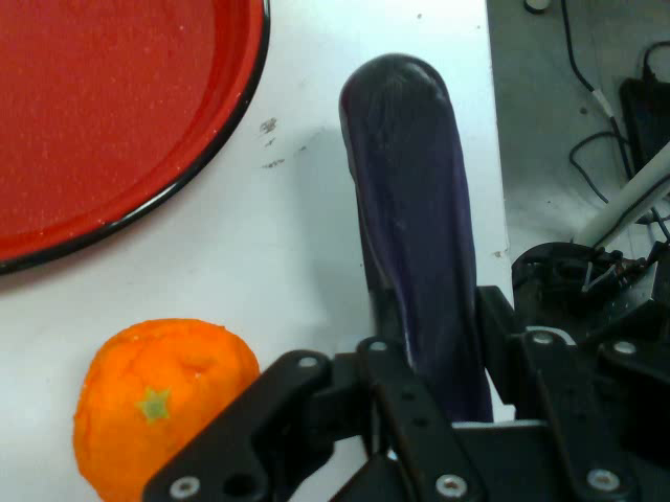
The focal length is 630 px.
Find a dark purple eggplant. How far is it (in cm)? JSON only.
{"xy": [414, 230], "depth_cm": 18.5}
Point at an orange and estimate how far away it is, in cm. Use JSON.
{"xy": [161, 403], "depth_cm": 17.6}
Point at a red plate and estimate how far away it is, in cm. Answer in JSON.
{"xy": [106, 126], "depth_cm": 26.1}
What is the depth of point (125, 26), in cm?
28.2
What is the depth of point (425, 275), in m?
0.184
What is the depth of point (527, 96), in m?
0.977
